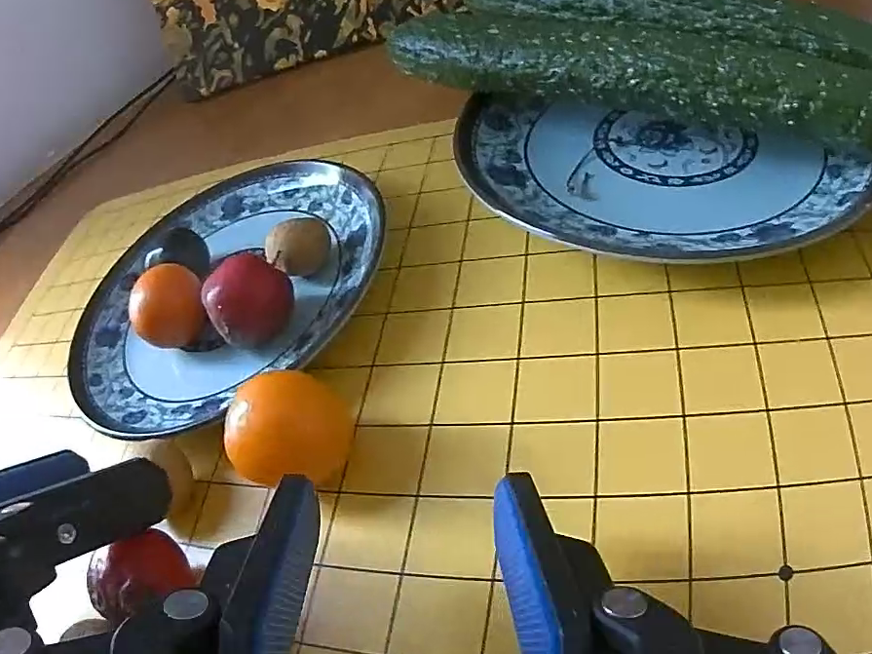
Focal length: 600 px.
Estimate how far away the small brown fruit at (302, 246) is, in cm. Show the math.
Real span ≈ 2.3 cm
Opposite edges: (265, 246), (329, 246)
Apparent span = 329 - 265 = 64 px
Depth = focal length * real span / apparent span = 600 * 2.3 / 64 = 21.6 cm
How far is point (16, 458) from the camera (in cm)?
22.4
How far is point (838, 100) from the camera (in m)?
0.140
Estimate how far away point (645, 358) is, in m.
0.161
